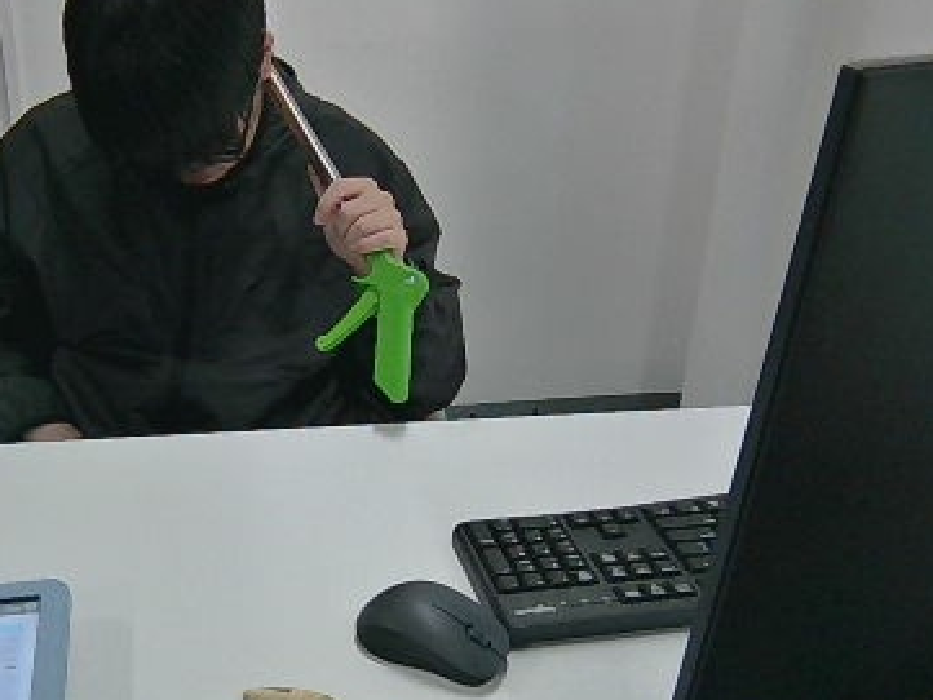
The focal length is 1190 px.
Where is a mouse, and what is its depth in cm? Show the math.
Position in the image: (422, 623)
Opposite edges: (363, 608), (507, 649)
Span in pixels = √((507 − 363)² + (649 − 608)²) = 150 px
Physical span ≈ 10.1 cm
Depth = focal length × physical span / span in pixels = 1190 × 10.1 / 150 = 80.1 cm
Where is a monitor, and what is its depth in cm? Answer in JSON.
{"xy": [929, 533], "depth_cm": 50.5}
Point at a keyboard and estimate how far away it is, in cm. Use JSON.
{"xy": [611, 569], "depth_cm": 87.9}
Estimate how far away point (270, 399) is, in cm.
131.2
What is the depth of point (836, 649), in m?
0.53
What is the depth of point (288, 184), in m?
1.33
